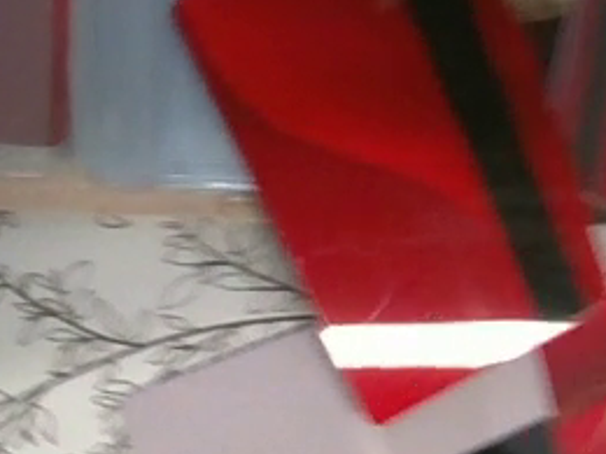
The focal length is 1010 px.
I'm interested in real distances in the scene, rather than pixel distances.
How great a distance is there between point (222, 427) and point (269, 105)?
5.7 cm

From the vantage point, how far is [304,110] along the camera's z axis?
17.3 cm

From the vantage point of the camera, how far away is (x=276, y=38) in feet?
0.56

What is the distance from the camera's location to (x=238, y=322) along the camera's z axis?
0.18 metres

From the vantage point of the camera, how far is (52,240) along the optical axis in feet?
0.55

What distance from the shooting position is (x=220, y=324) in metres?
0.18

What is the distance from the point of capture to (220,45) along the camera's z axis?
0.17m

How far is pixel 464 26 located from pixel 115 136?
6.3 centimetres

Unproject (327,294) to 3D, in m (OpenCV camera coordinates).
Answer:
(0.004, 0.012, 0.179)

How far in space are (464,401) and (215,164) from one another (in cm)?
7.3

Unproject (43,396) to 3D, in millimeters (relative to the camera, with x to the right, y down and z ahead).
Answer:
(-44, 29, 166)

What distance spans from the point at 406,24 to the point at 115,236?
0.200ft

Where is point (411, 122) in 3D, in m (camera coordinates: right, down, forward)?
(0.018, -0.018, 0.179)

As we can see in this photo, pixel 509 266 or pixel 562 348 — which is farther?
pixel 562 348

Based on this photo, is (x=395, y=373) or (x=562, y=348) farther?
(x=562, y=348)

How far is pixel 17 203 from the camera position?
0.16 m

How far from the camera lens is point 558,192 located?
0.621ft

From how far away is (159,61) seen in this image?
0.17 metres

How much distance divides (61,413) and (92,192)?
0.04 meters

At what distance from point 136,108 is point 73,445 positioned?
5.8cm
